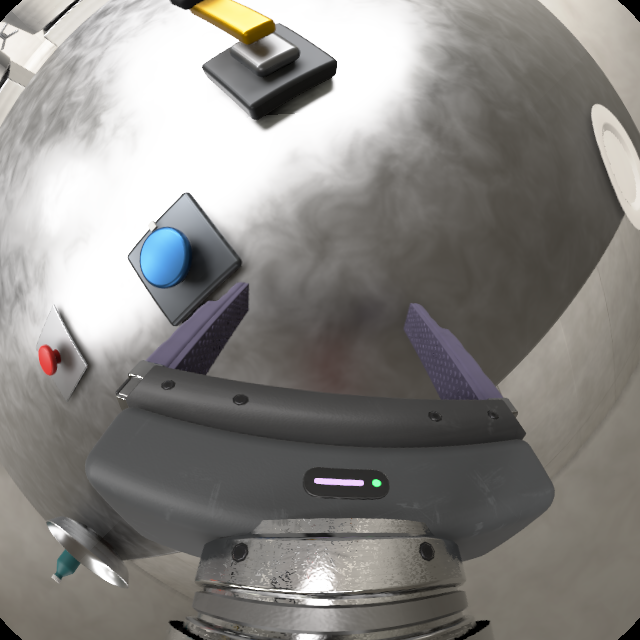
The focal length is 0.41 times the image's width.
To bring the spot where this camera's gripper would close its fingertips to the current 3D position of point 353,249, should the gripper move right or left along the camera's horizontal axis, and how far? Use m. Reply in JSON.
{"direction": "right", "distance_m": 0.024}

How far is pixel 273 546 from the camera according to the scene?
31 millimetres

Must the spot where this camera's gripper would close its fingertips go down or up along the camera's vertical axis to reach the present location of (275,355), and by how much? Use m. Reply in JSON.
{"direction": "down", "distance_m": 0.045}

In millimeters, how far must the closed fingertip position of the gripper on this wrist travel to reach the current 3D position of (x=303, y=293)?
43

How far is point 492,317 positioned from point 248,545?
0.30 m

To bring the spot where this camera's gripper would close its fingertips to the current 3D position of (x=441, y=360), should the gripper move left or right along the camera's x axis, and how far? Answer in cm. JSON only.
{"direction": "right", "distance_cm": 6.3}

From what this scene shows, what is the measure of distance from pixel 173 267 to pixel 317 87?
0.779 feet

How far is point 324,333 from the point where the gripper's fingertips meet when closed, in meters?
0.05

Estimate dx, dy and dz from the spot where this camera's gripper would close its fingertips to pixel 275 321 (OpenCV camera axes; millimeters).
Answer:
(-49, 12, 39)

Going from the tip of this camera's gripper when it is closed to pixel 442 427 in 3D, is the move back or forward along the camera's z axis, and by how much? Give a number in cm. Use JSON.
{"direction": "back", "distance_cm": 14.0}

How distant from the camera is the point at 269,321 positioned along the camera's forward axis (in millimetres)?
247

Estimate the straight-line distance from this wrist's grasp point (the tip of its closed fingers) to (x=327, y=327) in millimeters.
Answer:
44

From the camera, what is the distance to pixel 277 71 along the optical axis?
176mm

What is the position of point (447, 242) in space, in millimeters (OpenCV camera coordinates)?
(127, -77, 234)

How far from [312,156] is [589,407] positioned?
2.60 meters

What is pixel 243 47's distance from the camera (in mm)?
151

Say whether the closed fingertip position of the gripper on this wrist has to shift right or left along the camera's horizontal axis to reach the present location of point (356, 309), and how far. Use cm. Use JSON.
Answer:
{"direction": "right", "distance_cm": 2.7}

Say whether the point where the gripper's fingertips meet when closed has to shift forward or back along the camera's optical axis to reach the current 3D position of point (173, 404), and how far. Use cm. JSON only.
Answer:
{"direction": "back", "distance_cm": 14.4}

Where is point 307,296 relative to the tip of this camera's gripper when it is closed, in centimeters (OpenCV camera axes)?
(-1.9, -1.1, 3.5)

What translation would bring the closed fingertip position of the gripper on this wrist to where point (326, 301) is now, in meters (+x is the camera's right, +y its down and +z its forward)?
(-0.001, -0.006, 0.036)
